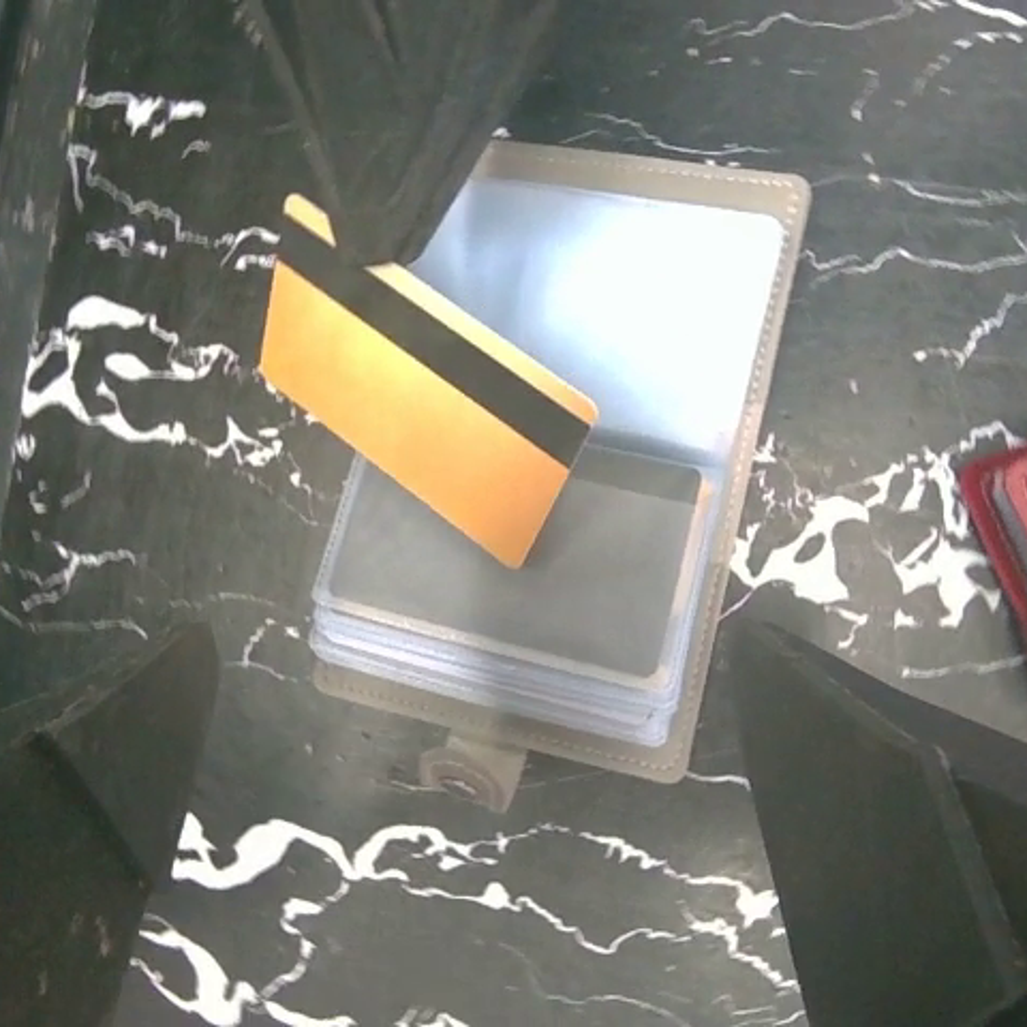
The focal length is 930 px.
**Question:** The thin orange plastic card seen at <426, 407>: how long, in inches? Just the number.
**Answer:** 3.2

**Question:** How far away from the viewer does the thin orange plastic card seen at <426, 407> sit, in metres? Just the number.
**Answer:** 0.207

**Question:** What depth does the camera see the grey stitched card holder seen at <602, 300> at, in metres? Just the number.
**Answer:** 0.234

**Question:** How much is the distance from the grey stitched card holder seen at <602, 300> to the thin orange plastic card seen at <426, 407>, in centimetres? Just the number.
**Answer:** 5.9

